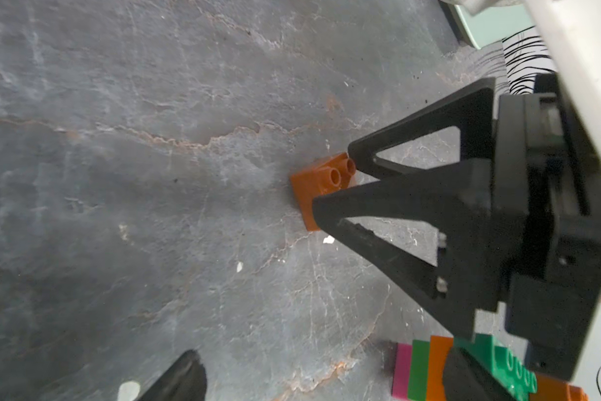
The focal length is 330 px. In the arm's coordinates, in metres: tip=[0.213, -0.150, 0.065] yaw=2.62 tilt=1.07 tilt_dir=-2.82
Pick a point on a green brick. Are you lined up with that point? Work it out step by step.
Green brick: at (426, 344)
Spot straight below the gripper: (209, 333)
Gap right in the image ≈ 0.128 m
Gap up in the image ≈ -0.021 m
Image right, in the arm's axes = (cos(yaw), sin(yaw)) = (cos(2.62), sin(2.62)) = (-0.867, 0.498)
Image up, in the arm's axes = (-sin(yaw), cos(yaw)) = (-0.498, -0.867)
Move = gap right × image right + gap up × image up = 0.128 × (-0.867, 0.498) + (-0.021) × (-0.498, -0.867) = (-0.101, 0.082) m
Target = tip + move = (0.213, -0.150) + (-0.101, 0.082) = (0.112, -0.068) m
Length of the move = √((-0.101)² + 0.082²) = 0.130 m
Lined up (within 0.02 m)? 0.130 ≥ 0.02, so no
